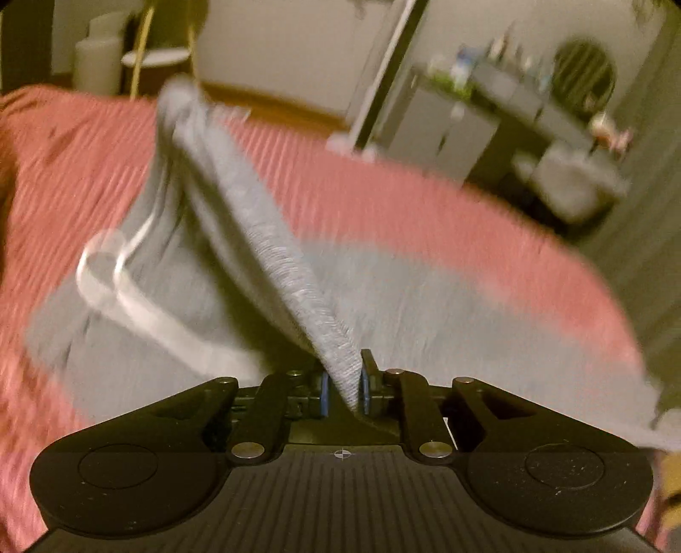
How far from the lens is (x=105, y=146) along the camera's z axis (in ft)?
1.029

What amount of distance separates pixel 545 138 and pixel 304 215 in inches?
57.79

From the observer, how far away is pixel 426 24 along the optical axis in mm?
1178

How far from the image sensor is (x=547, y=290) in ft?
1.460

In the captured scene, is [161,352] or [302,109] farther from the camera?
[302,109]

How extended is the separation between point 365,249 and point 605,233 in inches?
65.11

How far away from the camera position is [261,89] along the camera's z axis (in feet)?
5.423

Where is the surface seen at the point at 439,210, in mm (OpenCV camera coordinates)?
(141, -114, 461)

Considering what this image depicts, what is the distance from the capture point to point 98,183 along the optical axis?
28.0 centimetres

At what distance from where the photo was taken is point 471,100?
1.158 m

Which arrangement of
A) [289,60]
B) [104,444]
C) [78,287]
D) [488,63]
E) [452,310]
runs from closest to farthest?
[104,444], [78,287], [452,310], [488,63], [289,60]

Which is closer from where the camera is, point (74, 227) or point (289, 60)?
point (74, 227)

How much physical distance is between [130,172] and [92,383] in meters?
0.264

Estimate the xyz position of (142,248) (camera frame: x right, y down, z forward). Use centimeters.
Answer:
(-17.4, -3.2, 23.2)

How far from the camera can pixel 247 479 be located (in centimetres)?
5.2

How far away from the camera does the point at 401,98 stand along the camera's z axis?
1.275 metres

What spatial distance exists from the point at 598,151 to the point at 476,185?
2.388ft

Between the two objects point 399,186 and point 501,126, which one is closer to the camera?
point 399,186

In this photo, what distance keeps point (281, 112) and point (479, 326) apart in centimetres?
171.6

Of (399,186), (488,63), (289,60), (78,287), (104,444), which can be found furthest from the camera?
(289,60)

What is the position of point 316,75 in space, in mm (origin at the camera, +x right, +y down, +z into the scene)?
(-177, -1225, 1563)

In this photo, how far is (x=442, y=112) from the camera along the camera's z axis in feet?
4.015

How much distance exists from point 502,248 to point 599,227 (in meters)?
1.424
